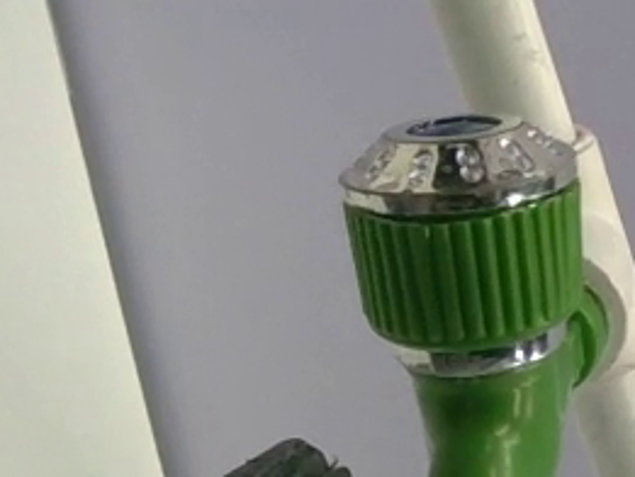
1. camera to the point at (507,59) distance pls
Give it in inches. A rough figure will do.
10 inches
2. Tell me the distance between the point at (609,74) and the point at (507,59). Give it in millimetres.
470 millimetres
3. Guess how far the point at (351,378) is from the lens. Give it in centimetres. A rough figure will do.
75 centimetres
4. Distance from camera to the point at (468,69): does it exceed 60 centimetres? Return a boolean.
false
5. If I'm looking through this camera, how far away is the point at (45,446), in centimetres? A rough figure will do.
69 centimetres
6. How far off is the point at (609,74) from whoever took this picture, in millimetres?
691 millimetres
